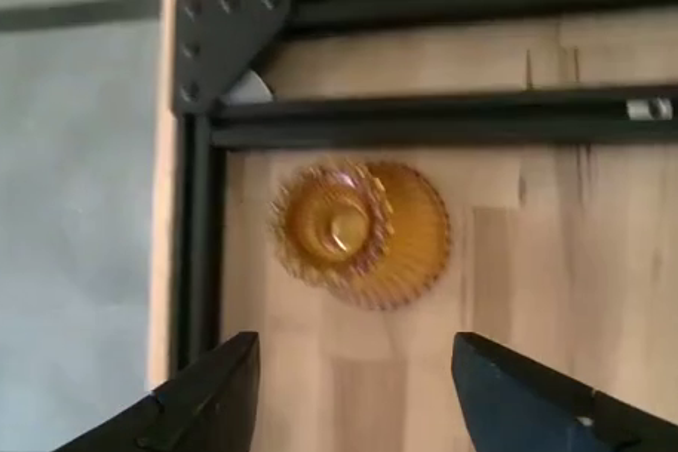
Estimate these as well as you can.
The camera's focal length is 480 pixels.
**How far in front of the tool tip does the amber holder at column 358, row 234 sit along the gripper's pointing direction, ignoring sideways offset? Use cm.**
approx. 5.4 centimetres

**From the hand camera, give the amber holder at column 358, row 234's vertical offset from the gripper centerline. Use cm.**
up: 1.1 centimetres

